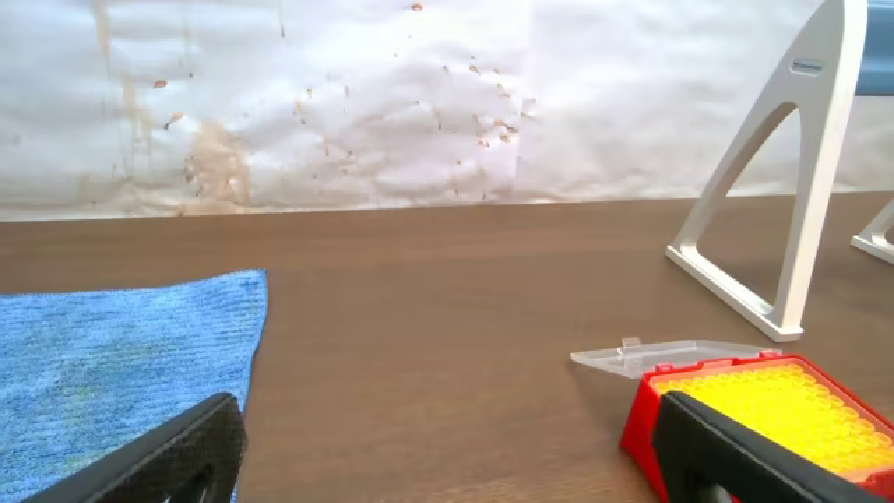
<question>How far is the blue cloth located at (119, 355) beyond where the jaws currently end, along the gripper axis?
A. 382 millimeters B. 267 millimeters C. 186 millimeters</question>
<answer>C. 186 millimeters</answer>
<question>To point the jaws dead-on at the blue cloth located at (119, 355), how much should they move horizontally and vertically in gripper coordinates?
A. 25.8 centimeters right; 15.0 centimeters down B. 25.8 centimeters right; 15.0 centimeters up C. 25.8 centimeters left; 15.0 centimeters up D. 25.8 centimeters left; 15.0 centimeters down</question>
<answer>D. 25.8 centimeters left; 15.0 centimeters down</answer>
